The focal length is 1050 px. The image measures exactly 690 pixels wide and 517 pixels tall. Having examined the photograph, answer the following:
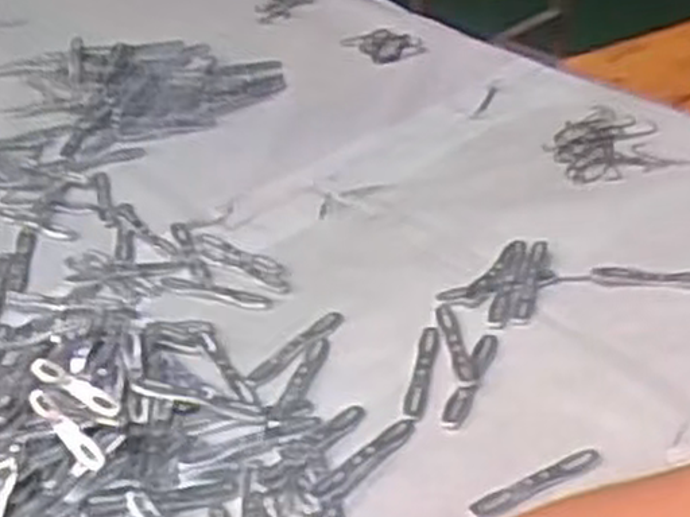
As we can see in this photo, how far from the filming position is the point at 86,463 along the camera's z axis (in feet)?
1.605

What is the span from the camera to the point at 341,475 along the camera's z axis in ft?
1.587

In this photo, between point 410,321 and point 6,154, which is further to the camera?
point 6,154

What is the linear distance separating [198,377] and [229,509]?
3.76 inches

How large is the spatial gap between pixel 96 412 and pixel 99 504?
48mm

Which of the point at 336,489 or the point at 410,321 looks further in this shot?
the point at 410,321

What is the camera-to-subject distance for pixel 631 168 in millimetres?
684

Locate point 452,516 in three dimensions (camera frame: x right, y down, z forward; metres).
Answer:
(0.048, 0.115, 0.466)

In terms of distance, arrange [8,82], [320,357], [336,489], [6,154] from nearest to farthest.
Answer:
1. [336,489]
2. [320,357]
3. [6,154]
4. [8,82]

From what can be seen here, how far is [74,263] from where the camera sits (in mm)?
645

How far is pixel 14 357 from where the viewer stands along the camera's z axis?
565 millimetres

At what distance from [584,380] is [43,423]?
10.43 inches

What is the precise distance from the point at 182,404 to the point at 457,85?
0.377m

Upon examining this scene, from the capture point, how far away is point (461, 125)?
74.5 cm

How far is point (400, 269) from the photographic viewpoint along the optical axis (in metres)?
0.617

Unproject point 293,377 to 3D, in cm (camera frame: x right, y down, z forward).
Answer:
(-2.6, 6.1, 54.2)

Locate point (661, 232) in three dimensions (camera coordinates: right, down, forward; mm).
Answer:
(191, -16, 623)

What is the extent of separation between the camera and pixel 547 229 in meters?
0.627

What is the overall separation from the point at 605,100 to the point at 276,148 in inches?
9.49

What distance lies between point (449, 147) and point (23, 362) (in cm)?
31.8

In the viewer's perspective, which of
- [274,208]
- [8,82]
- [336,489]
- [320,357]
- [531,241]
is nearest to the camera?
[336,489]

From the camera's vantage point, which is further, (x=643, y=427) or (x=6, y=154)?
(x=6, y=154)

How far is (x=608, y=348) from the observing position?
54.5 centimetres
